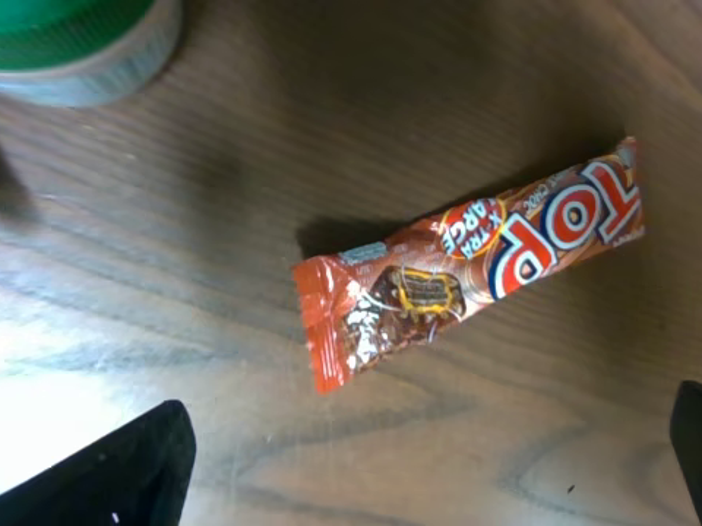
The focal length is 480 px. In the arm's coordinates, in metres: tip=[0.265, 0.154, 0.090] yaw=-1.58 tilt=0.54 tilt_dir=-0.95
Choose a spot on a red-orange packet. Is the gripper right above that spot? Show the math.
Red-orange packet: pixel (388, 291)
Going straight down, the gripper lands at: (321, 333)
Offset right in the image: about 0.024 m
Offset up in the image: about 0.014 m
Image right, in the arm's axes = (cos(yaw), sin(yaw)) = (cos(-1.58), sin(-1.58)) = (-0.009, -1.000)
Image up, in the arm's axes = (-sin(yaw), cos(yaw)) = (1.000, -0.009)
Move = offset right * image right + offset up * image up = 0.024 * (-0.009, -1.000) + 0.014 * (1.000, -0.009) = (0.014, -0.024) m
Goal = tip + move = (0.265, 0.154) + (0.014, -0.024) = (0.279, 0.130) m
Length of the move = sqrt(0.014^2 + (-0.024)^2) = 0.028 m
Lined up (within 0.02 m)? 0.028 >= 0.02, so no
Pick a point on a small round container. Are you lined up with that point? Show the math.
Small round container: pixel (69, 53)
Going straight down, the gripper lands at: (321, 333)
Offset right in the image: about -0.059 m
Offset up in the image: about 0.073 m
Image right, in the arm's axes = (cos(yaw), sin(yaw)) = (cos(-1.58), sin(-1.58)) = (-0.009, -1.000)
Image up, in the arm's axes = (-sin(yaw), cos(yaw)) = (1.000, -0.009)
Move = offset right * image right + offset up * image up = -0.059 * (-0.009, -1.000) + 0.073 * (1.000, -0.009) = (0.074, 0.058) m
Goal = tip + move = (0.265, 0.154) + (0.074, 0.058) = (0.339, 0.212) m
Length of the move = sqrt(0.074^2 + 0.058^2) = 0.094 m
Lined up (within 0.02 m)? 0.094 >= 0.02, so no
